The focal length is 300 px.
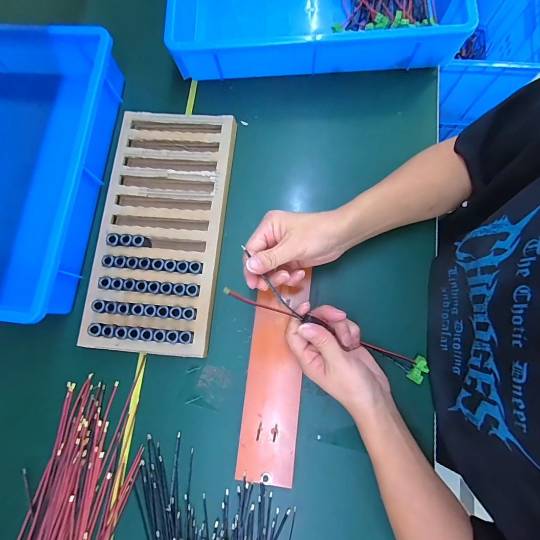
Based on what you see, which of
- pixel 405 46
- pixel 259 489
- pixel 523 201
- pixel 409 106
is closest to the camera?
pixel 523 201

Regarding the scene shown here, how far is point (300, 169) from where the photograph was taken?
1.562 ft

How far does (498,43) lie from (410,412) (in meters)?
1.229

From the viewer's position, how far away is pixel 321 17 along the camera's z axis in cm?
51.6

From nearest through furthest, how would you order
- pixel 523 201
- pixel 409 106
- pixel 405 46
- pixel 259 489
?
pixel 523 201, pixel 259 489, pixel 405 46, pixel 409 106

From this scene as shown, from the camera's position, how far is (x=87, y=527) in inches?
15.24

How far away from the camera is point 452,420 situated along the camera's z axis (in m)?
0.355

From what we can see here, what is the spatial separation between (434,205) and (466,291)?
0.390 feet

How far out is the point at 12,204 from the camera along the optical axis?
1.640 feet

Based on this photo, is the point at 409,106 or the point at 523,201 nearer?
the point at 523,201

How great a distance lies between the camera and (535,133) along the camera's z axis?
0.930ft

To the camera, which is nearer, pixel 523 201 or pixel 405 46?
pixel 523 201

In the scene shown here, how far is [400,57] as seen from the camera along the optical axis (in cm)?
45.5

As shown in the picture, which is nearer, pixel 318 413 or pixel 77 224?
pixel 318 413

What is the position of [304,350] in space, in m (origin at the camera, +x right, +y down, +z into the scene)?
(0.041, 0.095, 0.358)

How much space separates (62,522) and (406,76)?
2.631 ft

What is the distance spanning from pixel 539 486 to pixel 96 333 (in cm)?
48.3

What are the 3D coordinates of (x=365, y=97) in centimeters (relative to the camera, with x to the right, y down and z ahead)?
(15.4, -27.8, 48.8)

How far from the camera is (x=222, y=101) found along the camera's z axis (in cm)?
49.2

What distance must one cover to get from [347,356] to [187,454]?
250 mm

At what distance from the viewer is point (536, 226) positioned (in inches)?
10.28

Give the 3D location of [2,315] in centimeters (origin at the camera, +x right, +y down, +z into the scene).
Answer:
(-32.8, 5.6, 36.9)

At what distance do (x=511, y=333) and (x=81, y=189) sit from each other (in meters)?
0.594
